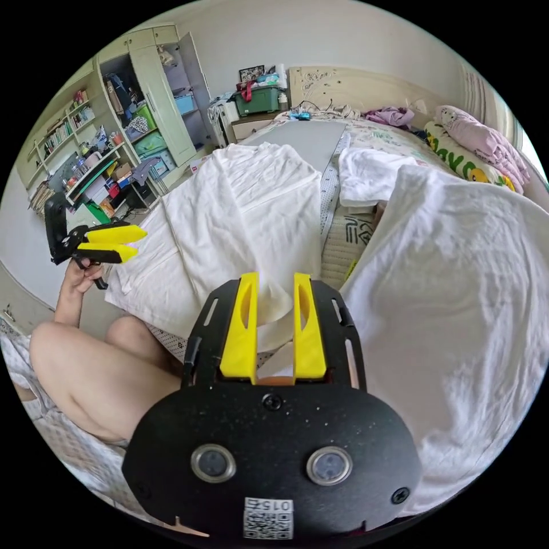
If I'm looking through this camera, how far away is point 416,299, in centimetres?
8.8 centimetres
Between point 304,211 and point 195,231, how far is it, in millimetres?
219 millimetres
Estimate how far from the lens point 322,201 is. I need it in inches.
12.1 inches
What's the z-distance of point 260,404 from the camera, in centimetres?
4.3 centimetres
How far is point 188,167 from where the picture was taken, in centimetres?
167.4 centimetres
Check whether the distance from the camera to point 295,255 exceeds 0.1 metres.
Yes
